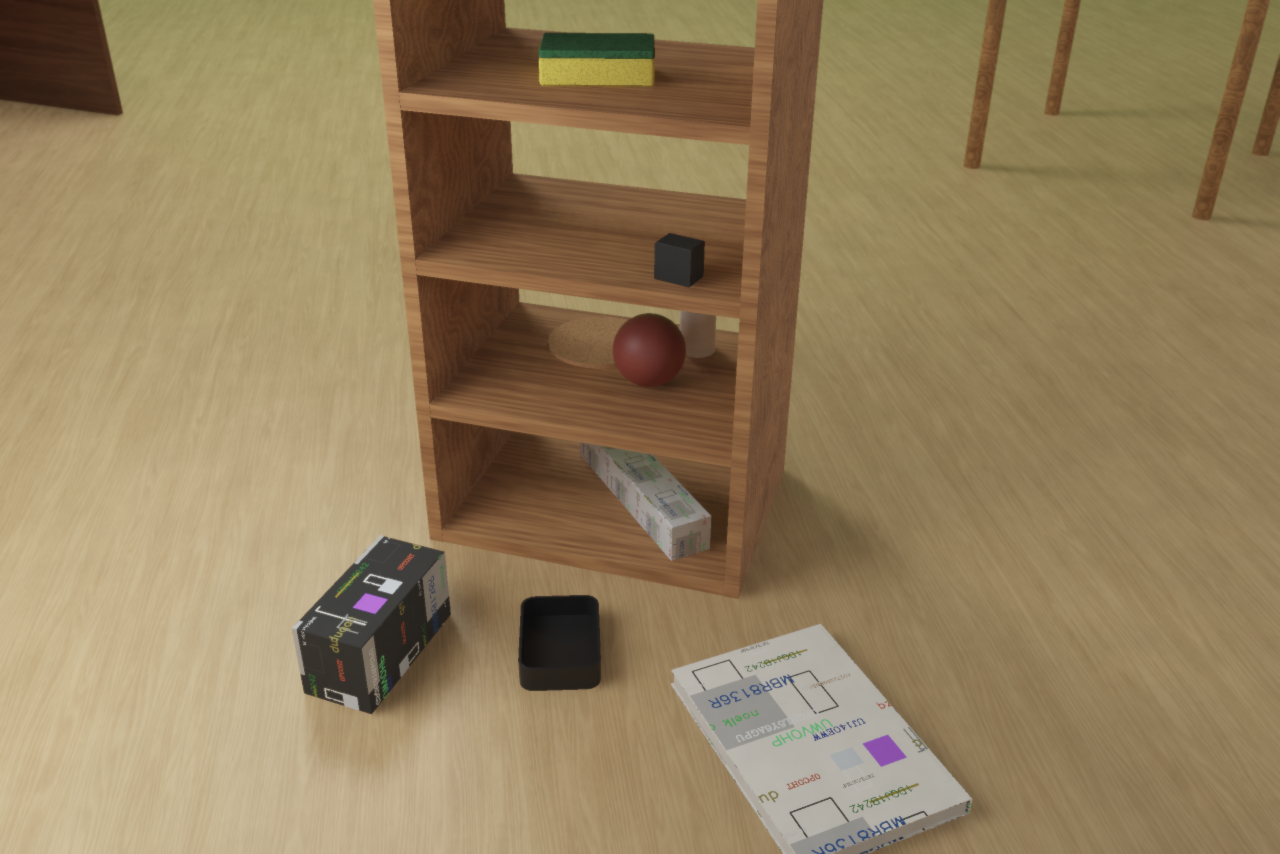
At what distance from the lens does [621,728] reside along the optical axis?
946 mm

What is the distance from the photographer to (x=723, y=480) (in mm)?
1218

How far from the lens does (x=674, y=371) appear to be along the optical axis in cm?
107.5

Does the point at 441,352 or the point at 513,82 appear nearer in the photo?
the point at 513,82

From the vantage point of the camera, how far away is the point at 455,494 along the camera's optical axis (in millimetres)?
1162

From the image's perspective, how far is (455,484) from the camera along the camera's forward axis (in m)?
1.158

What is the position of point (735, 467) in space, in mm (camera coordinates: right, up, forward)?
(80, -34, 1010)

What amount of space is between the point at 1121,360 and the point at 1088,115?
3.382ft

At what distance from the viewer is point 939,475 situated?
4.112ft

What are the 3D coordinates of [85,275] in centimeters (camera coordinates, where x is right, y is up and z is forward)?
(-76.6, 20.9, 166.0)

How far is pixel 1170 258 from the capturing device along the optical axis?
1737mm

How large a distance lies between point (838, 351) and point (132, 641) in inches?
34.05

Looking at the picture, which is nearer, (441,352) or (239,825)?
(239,825)

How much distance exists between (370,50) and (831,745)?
7.264 feet

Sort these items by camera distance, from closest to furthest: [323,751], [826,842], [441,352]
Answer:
[826,842] → [323,751] → [441,352]

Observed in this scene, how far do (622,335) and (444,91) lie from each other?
26.5 centimetres

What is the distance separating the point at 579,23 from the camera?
9.580ft
